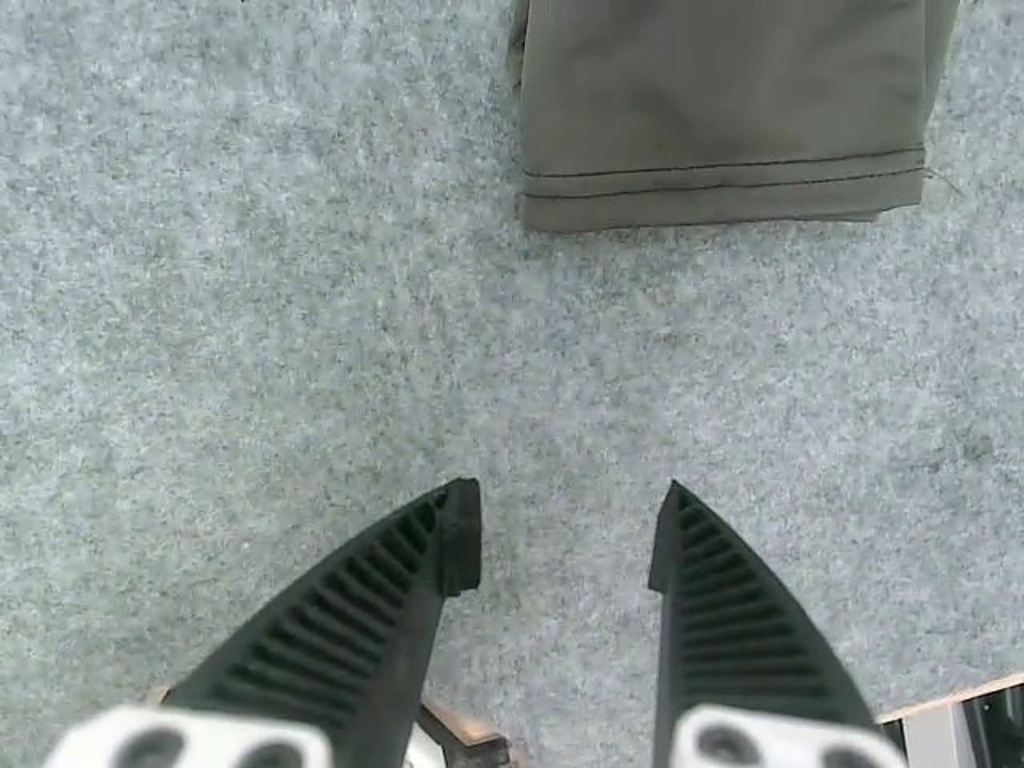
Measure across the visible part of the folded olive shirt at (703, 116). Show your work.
True span ≈ 13.9 cm
Opposite edges: (520, 116), (928, 116)
Apparent span = 928 − 520 = 408 px
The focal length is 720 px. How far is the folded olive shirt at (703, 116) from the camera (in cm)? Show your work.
Distance from the camera = focal length × true span / apparent span = 720 × 13.9 / 408 = 24.5 cm
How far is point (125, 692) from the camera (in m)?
0.252
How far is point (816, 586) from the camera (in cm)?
28.7
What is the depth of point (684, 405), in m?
0.270
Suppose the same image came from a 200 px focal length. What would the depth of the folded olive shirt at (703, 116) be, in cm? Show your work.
Distance from the camera = focal length × true span / apparent span = 200 × 13.9 / 408 = 6.8 cm
